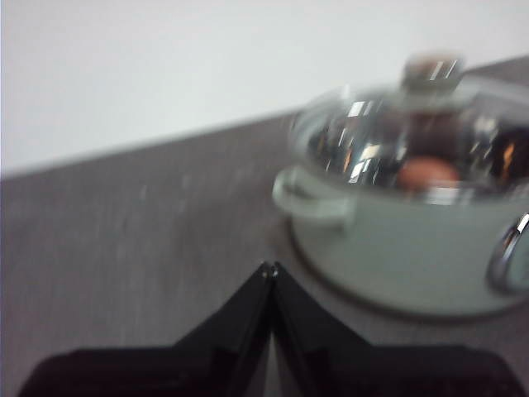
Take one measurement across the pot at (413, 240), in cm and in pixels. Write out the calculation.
Physical size ≈ 18.9 cm
Edge pixels: (400, 79), (400, 312)
Apparent size = 312 − 79 = 233 px
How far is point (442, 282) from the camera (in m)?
0.269
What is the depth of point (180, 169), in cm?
62.9
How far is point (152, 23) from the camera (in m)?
0.644
